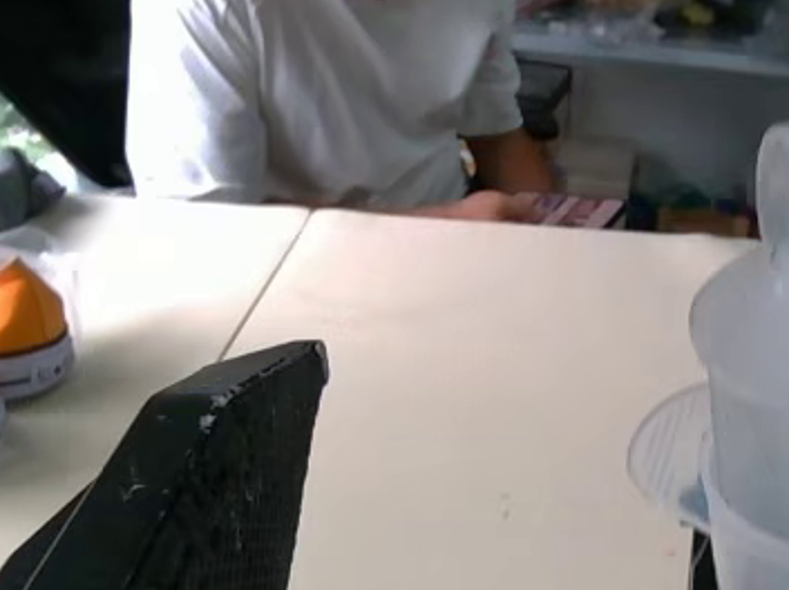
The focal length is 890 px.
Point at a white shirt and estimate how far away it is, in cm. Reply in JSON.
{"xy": [320, 18], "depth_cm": 89.7}
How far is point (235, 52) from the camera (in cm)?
87.2
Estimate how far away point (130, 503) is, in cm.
6.6
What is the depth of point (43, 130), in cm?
109.0
